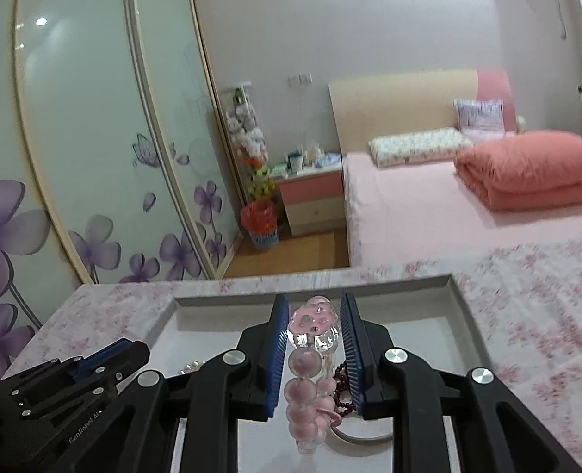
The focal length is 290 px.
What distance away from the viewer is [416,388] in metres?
0.060

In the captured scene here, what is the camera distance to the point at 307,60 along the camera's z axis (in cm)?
184.2

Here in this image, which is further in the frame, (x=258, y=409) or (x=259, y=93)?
(x=259, y=93)

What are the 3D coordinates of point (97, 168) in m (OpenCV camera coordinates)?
(-0.832, -0.281, 0.987)

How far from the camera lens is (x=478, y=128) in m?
1.625

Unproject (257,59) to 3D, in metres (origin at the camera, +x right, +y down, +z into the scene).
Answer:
(-0.285, -1.351, 1.889)

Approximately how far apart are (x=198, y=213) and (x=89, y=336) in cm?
143.9

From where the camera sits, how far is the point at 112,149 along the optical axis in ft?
3.543

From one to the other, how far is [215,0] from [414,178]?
6.860ft

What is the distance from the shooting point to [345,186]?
5.415ft

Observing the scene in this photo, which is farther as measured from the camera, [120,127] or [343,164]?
[343,164]

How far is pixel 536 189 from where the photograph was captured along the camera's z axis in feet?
2.586

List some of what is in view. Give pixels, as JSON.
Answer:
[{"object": "pink bead bracelet", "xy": [304, 386]}]

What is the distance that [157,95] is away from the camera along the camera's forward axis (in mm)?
1367

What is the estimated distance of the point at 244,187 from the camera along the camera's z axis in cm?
231.3

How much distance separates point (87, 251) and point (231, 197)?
1400 mm

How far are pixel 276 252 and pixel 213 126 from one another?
1082mm

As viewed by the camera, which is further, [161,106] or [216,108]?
[216,108]
